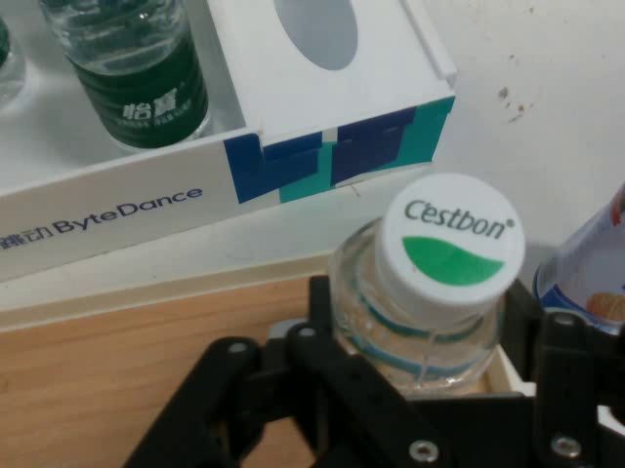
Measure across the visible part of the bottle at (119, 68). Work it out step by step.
Real size ≈ 5.7 cm
Edge pixels: (79, 79), (194, 49)
Apparent size = sqrt((194 - 79)^2 + (79 - 49)^2) = 119 px
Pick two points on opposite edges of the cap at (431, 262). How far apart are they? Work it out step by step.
Real size ≈ 3.7 cm
Edge pixels: (394, 300), (501, 194)
Apparent size = sqrt((501 - 394)^2 + (300 - 194)^2) = 151 px
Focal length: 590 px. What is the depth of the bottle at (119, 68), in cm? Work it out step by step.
Depth = focal length * real size / apparent size = 590 * 5.7 / 119 = 28.3 cm
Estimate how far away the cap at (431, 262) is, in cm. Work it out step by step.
Depth = focal length * real size / apparent size = 590 * 3.7 / 151 = 14.5 cm
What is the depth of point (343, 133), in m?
0.30
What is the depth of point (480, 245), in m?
0.14
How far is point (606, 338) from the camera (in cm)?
14.7
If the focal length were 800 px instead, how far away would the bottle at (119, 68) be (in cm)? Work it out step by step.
Depth = focal length * real size / apparent size = 800 * 5.7 / 119 = 38.3 cm
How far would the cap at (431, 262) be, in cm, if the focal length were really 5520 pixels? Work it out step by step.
Depth = focal length * real size / apparent size = 5520 * 3.7 / 151 = 135.3 cm
